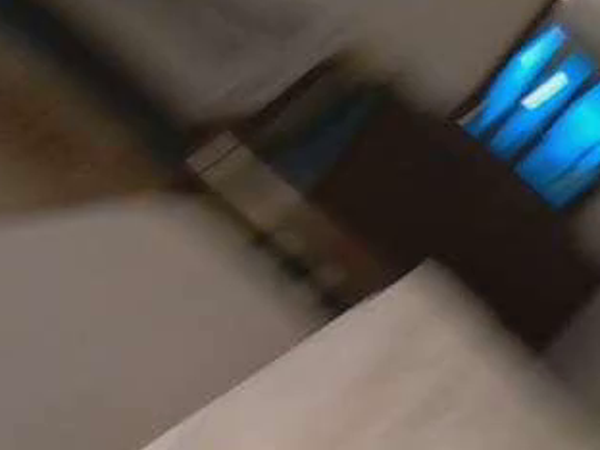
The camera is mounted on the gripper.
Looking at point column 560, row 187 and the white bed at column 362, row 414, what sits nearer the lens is the white bed at column 362, row 414.
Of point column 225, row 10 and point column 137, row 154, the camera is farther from point column 225, row 10.
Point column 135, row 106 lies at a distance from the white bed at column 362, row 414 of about 2.69 metres.
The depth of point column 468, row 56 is 3.31 metres.
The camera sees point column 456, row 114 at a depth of 3.31 metres.
